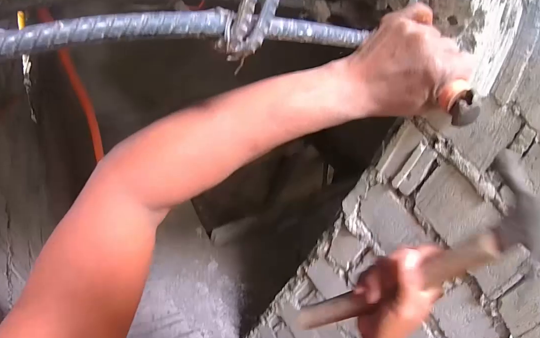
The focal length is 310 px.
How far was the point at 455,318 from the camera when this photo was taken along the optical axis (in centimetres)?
75.5

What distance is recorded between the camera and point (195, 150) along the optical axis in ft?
0.832

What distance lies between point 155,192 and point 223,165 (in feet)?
0.207

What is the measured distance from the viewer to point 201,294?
2482 millimetres

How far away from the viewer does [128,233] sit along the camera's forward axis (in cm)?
21.4

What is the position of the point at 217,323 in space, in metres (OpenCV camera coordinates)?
(-0.405, 1.307, 2.336)

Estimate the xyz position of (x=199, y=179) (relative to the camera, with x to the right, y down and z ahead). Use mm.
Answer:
(-60, 9, 259)

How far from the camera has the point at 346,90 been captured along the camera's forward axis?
0.264m

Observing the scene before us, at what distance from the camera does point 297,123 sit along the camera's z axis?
26.6 cm

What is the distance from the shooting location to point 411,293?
10.05 inches

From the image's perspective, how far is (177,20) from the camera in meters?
0.159

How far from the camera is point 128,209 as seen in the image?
22.2 centimetres

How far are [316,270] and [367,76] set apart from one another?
112.7cm

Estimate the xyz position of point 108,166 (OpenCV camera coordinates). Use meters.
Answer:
(-0.140, -0.003, 0.240)
